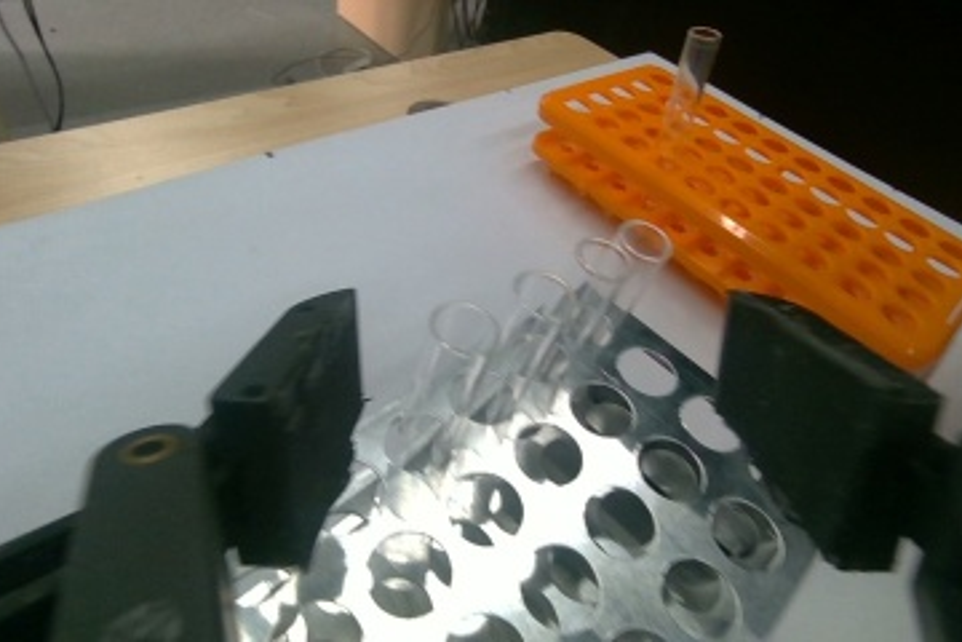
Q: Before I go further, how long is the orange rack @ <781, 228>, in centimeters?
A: 24.1
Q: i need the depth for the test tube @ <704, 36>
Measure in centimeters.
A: 27.4
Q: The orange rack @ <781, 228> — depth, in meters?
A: 0.293
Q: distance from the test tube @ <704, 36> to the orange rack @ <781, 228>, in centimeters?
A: 10.2
